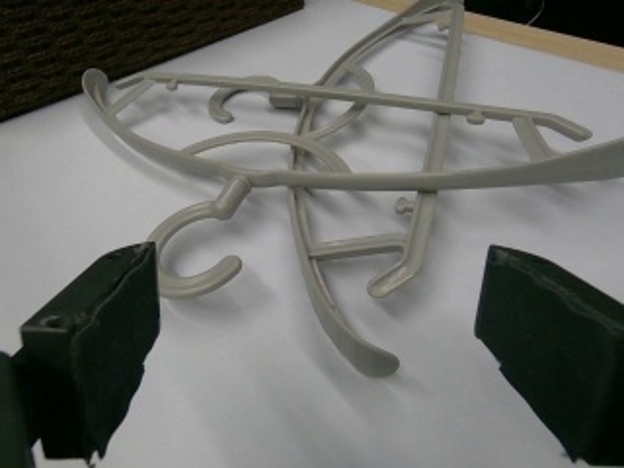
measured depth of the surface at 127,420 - 174 mm
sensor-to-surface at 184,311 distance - 211 mm
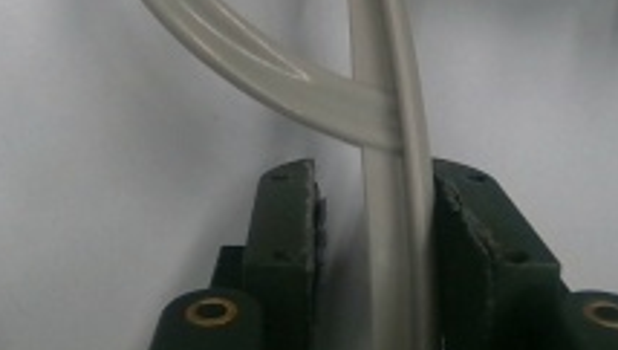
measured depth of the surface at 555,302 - 72 mm
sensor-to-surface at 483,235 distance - 79 mm
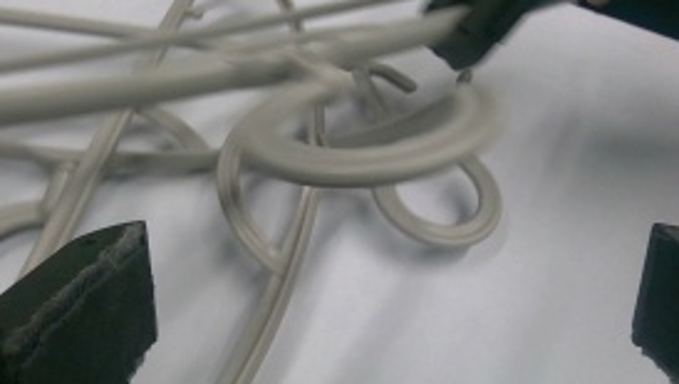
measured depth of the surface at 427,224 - 247 mm
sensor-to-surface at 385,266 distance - 250 mm
